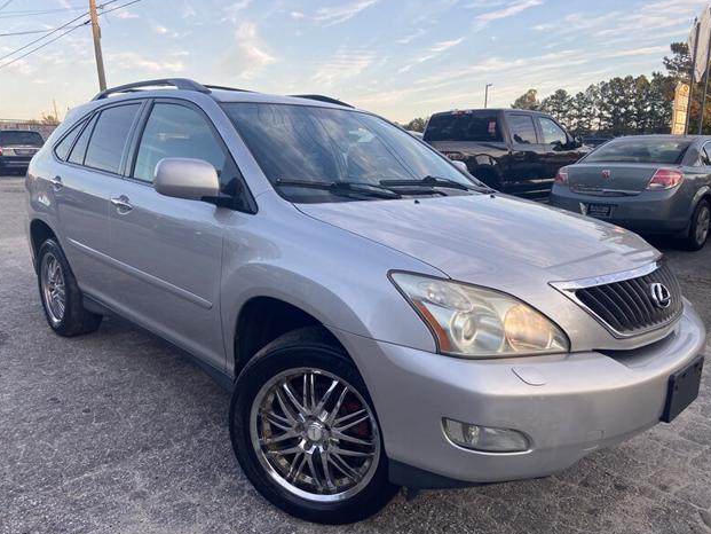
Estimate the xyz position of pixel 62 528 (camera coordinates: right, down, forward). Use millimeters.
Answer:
(-1135, 1013, 2227)

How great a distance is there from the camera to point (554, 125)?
35.6 ft

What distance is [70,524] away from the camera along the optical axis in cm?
225

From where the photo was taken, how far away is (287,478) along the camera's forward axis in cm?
235

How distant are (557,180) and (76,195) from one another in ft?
19.5

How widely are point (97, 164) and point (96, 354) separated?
1315 mm

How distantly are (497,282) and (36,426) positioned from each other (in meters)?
2.53

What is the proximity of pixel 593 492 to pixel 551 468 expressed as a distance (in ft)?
2.65

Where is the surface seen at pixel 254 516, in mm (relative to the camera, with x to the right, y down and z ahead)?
(-408, 1008, 2325)

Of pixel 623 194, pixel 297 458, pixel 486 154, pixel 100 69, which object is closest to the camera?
pixel 297 458

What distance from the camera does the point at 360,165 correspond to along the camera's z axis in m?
3.04

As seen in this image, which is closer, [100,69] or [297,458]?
[297,458]

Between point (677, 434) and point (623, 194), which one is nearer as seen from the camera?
point (677, 434)

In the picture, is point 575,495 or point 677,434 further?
point 677,434

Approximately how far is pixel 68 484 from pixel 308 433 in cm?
113

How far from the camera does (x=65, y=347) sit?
4149 mm

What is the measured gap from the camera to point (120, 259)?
10.9 ft

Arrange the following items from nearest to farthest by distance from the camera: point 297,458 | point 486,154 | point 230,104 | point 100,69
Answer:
point 297,458 → point 230,104 → point 486,154 → point 100,69

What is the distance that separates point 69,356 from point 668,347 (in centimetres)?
366

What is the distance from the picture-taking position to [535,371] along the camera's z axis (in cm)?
182

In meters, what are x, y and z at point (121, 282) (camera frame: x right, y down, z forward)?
(-1.38, 0.09, 3.38)

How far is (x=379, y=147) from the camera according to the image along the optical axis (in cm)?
332

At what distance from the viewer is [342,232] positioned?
2.20m
